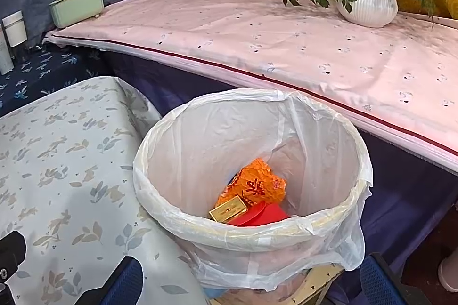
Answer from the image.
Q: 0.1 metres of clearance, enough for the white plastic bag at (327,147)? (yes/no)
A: no
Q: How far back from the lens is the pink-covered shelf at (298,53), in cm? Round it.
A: The camera is 44 centimetres from the pink-covered shelf at (298,53).
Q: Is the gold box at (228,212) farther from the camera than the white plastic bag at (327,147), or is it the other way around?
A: My answer is the gold box.
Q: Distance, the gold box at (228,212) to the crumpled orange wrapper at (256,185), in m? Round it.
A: My estimate is 0.06 metres.
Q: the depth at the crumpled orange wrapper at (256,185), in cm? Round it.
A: Somewhere near 45 centimetres.
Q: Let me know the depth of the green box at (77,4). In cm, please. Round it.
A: 72 centimetres or so.
